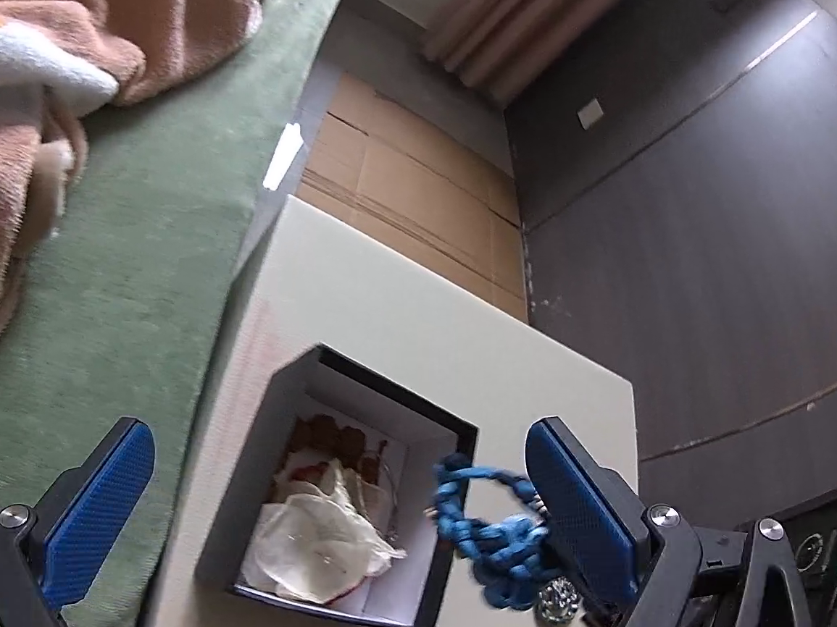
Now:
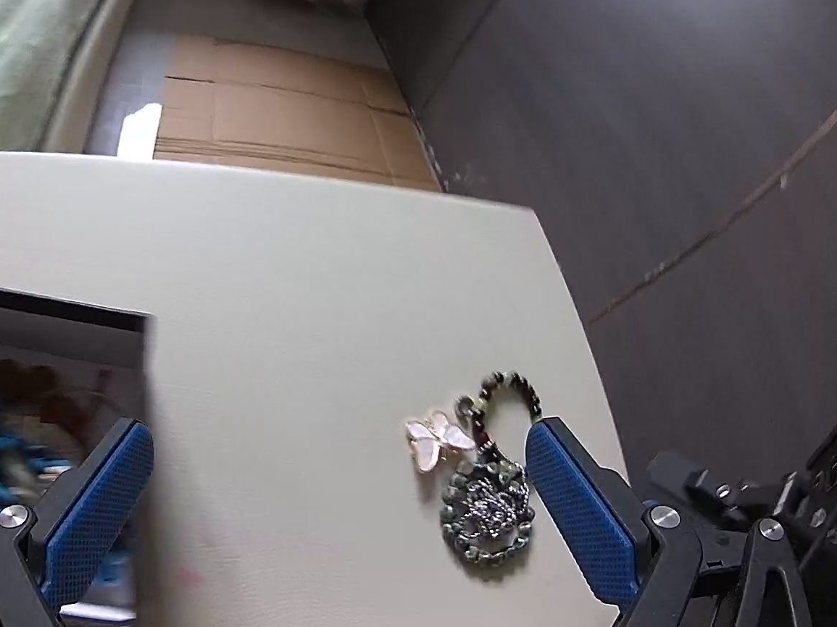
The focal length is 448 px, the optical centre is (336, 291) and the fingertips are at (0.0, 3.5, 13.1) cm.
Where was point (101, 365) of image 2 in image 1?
[383, 436]
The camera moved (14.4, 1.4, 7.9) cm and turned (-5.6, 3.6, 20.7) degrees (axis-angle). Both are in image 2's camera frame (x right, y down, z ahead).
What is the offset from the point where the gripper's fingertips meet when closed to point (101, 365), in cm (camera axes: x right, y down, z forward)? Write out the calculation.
Same point in image 1: (383, 436)
Lens distortion: too large to triangulate
Estimated depth ≈ 18.2 cm
Right of the camera ≈ -10.8 cm
Down from the camera ≈ 3.4 cm
Offset = (right, down, depth) − fingertips = (-10.8, 3.4, 18.2) − (0.0, 3.5, 13.1) = (-10.8, -0.1, 5.1) cm
Between the fingers? no
